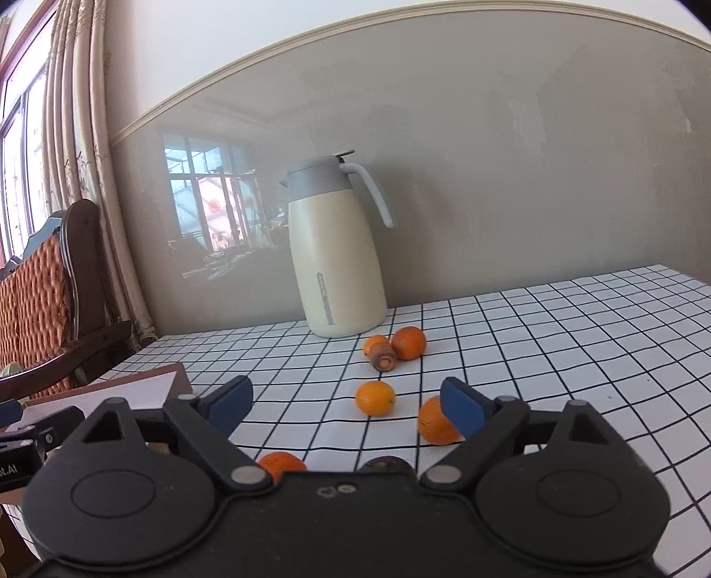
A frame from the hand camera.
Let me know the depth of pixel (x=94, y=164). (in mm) 634 millimetres
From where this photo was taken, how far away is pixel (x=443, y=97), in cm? 49.1 centimetres
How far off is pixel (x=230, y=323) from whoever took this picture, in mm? 716 millimetres
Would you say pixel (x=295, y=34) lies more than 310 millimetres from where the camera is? yes
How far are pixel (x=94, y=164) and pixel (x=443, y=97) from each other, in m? 0.857 metres
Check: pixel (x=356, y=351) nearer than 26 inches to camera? yes
